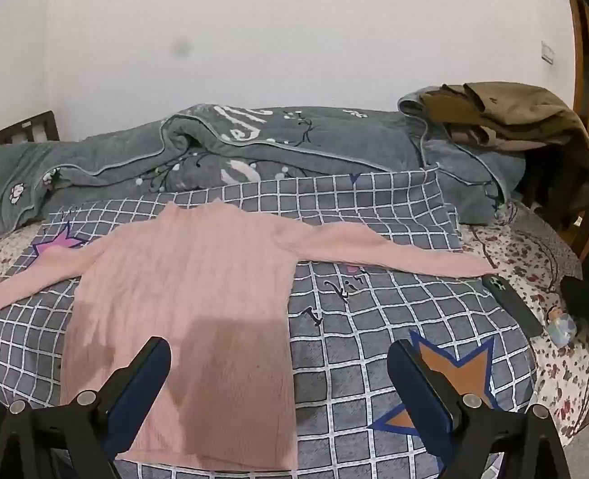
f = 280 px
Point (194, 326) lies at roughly 31.2 cm from the camera.
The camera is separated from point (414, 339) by 29.7 cm.
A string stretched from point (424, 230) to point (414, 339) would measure 29.9 cm.
